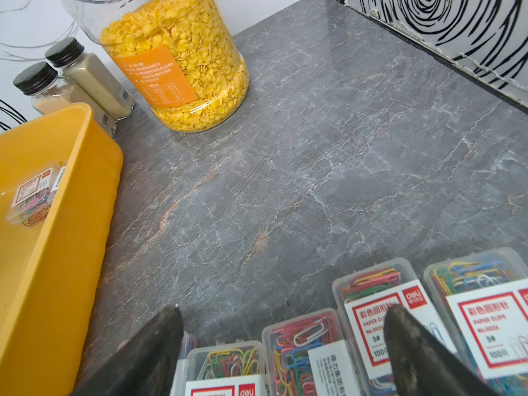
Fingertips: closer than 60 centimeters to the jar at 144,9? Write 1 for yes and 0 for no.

1

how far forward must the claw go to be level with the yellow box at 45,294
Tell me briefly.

Roughly 5.6 centimeters.

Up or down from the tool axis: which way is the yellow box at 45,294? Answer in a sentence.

It's down.

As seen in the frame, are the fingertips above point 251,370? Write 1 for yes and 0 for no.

1.

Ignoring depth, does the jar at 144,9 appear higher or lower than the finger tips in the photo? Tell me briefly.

The jar at 144,9 is higher in the photo.

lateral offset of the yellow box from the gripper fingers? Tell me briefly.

Should be 17.0 centimeters to the left.

